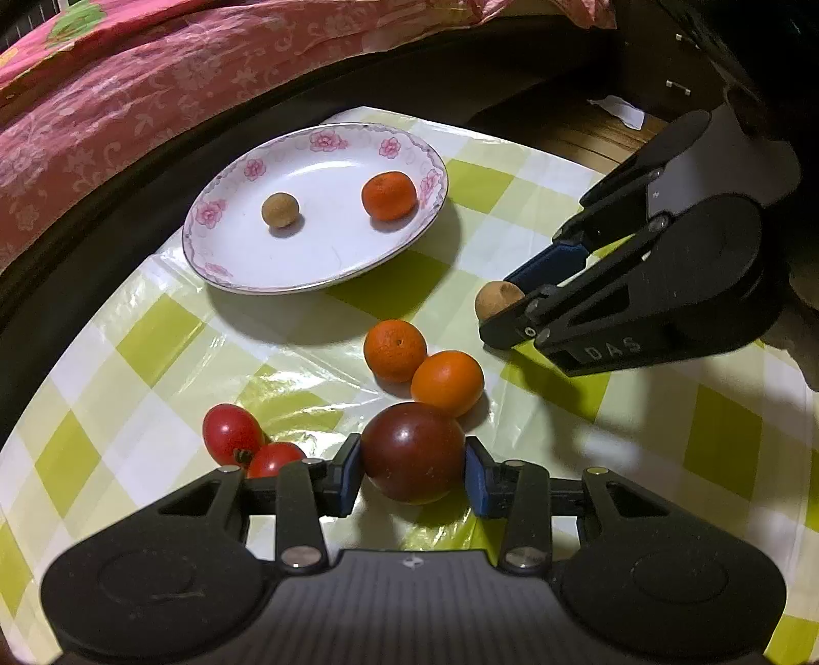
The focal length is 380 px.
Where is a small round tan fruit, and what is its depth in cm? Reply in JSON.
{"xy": [280, 208], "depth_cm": 23.8}
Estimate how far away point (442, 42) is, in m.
0.396
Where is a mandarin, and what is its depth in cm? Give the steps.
Pixel: (448, 382)
Edges: (418, 367), (481, 394)
Apparent size = sqrt((481 - 418)**2 + (394 - 367)**2) = 69 px
Real size ~ 3.2 cm
Depth = focal length * real size / apparent size = 380 * 3.2 / 69 = 17.6 cm
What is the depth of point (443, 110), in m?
0.481
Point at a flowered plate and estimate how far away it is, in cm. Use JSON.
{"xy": [322, 164], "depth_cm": 28.3}
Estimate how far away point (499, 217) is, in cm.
25.4
